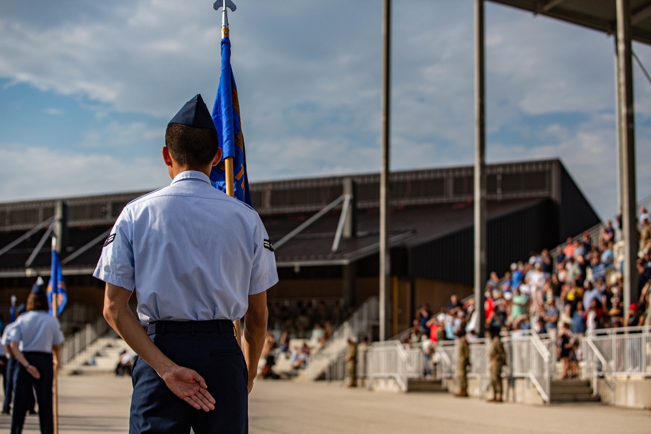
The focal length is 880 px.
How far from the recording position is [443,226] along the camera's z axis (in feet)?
128

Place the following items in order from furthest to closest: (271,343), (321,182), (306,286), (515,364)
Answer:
(321,182), (306,286), (271,343), (515,364)

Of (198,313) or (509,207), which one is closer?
(198,313)

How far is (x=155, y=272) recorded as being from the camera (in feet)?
11.9

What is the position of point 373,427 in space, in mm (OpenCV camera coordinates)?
(670, 2955, 12305)

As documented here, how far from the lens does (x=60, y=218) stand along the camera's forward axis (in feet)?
143

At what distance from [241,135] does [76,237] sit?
149 ft

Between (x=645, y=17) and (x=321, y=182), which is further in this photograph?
(x=321, y=182)

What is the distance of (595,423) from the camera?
13109 mm

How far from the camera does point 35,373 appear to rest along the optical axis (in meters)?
9.21

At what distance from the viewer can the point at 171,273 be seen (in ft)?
12.0

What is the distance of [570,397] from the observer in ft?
59.2

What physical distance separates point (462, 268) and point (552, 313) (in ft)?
53.1

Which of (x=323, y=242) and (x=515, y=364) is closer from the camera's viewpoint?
(x=515, y=364)

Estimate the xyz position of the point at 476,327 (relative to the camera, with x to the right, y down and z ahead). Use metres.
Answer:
(4.04, 2.95, 23.45)

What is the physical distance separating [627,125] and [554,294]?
21.3 ft

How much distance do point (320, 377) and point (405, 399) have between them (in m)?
11.4

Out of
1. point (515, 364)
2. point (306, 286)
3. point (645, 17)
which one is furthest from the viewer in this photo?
point (306, 286)

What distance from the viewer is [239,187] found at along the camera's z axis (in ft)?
17.3

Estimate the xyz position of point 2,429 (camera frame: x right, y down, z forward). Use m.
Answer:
(-4.25, 2.80, 11.56)

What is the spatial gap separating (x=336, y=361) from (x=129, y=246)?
27828 millimetres

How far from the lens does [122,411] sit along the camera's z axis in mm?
15016

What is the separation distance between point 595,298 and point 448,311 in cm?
912
